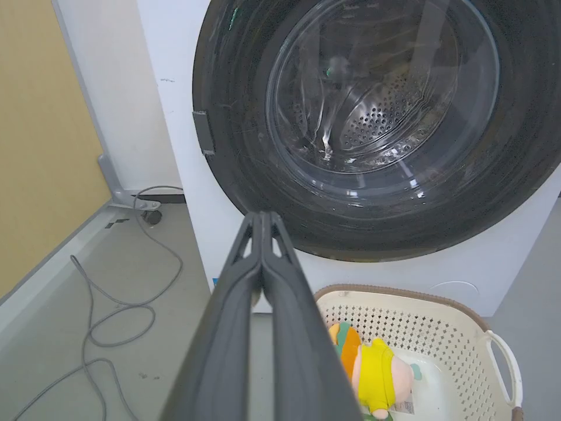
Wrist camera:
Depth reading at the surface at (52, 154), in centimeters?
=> That's 80.8 cm.
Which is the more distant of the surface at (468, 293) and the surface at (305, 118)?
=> The surface at (468, 293), I'd say.
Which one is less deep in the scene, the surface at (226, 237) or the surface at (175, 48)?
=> The surface at (175, 48) is the nearer one.
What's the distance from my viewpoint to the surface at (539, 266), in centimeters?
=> The surface at (539, 266) sits about 76.3 cm away.
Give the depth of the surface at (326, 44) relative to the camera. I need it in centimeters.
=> 38.1 cm.
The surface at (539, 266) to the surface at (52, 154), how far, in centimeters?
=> They're about 140.3 cm apart.
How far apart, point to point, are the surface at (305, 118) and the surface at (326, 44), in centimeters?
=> Around 10.9 cm.
